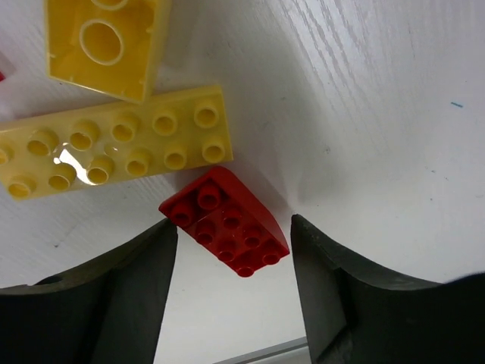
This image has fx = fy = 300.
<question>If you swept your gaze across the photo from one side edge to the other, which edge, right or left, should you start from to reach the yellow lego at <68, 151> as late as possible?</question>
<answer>right</answer>
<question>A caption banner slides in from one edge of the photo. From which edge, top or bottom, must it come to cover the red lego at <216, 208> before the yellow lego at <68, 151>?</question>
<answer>bottom</answer>
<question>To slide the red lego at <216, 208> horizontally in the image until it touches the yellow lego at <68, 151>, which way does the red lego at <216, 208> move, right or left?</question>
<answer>left</answer>
